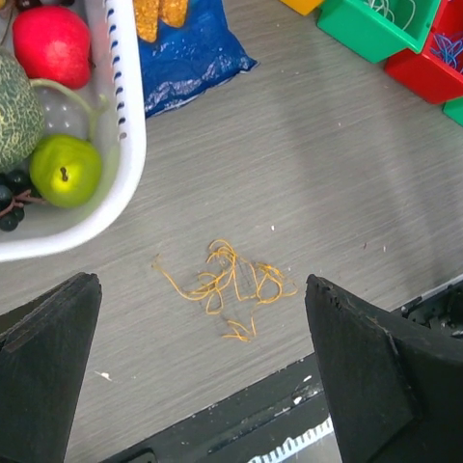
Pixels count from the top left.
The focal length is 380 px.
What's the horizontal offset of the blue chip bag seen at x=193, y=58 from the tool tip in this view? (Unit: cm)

Left: 1.3 cm.

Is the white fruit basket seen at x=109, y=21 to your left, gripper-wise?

Yes.

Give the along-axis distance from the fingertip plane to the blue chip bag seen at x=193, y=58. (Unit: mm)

340 mm.

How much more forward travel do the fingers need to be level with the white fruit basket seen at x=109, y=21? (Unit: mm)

231 mm.

